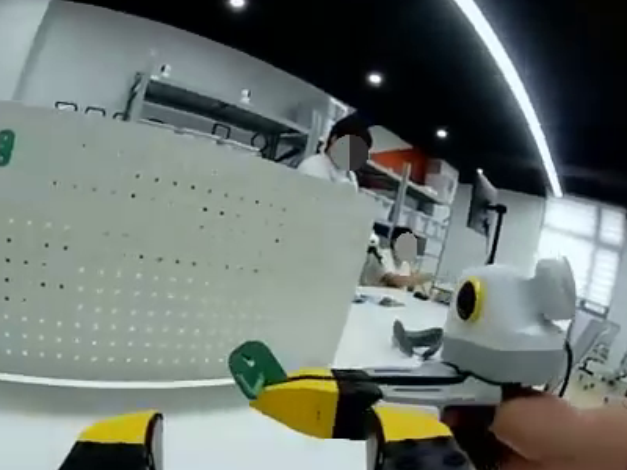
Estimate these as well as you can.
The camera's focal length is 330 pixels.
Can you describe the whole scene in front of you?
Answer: You are in a bright workspace with a dark ceiling, white tables and a pegboard panel with many small holes. Yellow and black gripper fingers are in the foreground, along with a white device and someone's hand at the right. Two people are behind the panel, near metal shelving, and there is a bright window on the right.
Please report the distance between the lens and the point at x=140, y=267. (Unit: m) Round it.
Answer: 0.4 metres
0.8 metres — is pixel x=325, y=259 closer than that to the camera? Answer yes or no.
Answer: yes
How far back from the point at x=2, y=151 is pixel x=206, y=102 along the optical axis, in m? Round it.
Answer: 2.1 metres
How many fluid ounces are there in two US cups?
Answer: There are 16 US fluid ounces in two US cups.
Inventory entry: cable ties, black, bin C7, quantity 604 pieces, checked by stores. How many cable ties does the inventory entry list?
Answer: The entry lists 604 pieces.
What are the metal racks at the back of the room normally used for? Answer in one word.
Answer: Storage
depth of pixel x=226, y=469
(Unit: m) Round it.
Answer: 0.3 metres
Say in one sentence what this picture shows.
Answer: A gripper with yellow and black fingers holds a small green object in front of a white pegboard panel, with people and shelves in the background.
